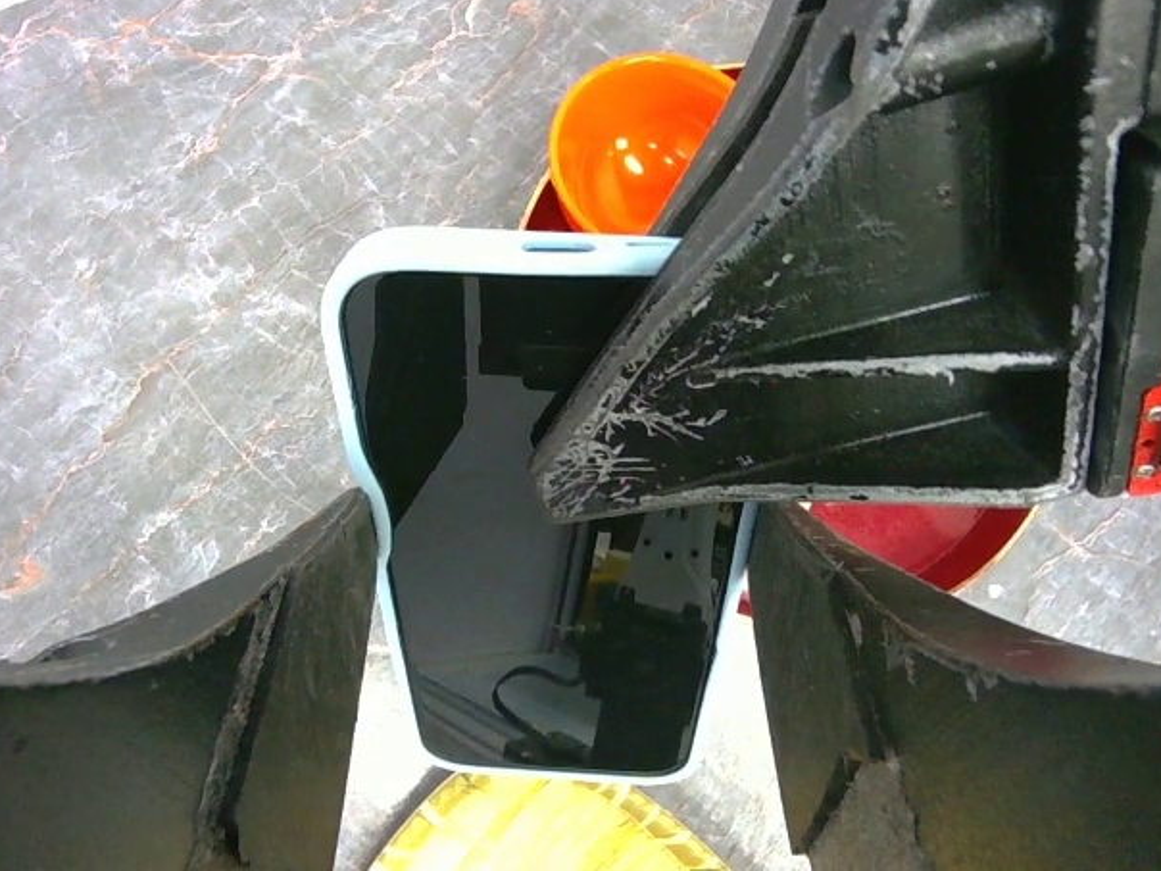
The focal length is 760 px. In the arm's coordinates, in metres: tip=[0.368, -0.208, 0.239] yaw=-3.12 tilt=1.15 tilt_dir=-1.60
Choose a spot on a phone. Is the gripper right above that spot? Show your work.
Phone: at (556, 645)
Where the gripper would land: (569, 506)
Offset right in the image ≈ -0.002 m
Offset up in the image ≈ -0.027 m
Image right, in the arm's axes = (cos(yaw), sin(yaw)) = (cos(-3.12), sin(-3.12)) = (-1.000, -0.022)
Image up, in the arm's axes = (-sin(yaw), cos(yaw)) = (0.022, -1.000)
Move = offset right × image right + offset up × image up = -0.002 × (-1.000, -0.022) + (-0.027) × (0.022, -1.000) = (0.001, 0.027) m
New position = tip + move = (0.368, -0.208) + (0.001, 0.027) = (0.369, -0.181) m
Distance to move = √(0.001² + 0.027²) = 0.027 m
Lined up (within 0.02 m)? 0.027 ≥ 0.02, so no
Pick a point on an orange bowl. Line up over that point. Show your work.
Orange bowl: at (629, 129)
Where the gripper would land: (569, 506)
Offset right in the image ≈ 0.047 m
Offset up in the image ≈ 0.213 m
Image right, in the arm's axes = (cos(yaw), sin(yaw)) = (cos(-3.12), sin(-3.12)) = (-1.000, -0.022)
Image up, in the arm's axes = (-sin(yaw), cos(yaw)) = (0.022, -1.000)
Move = offset right × image right + offset up × image up = 0.047 × (-1.000, -0.022) + 0.213 × (0.022, -1.000) = (-0.042, -0.214) m
New position = tip + move = (0.368, -0.208) + (-0.042, -0.214) = (0.326, -0.422) m
Distance to move = √((-0.042)² + (-0.214)²) = 0.218 m
Lined up before moving (within 0.02 m)? 0.218 ≥ 0.02, so no
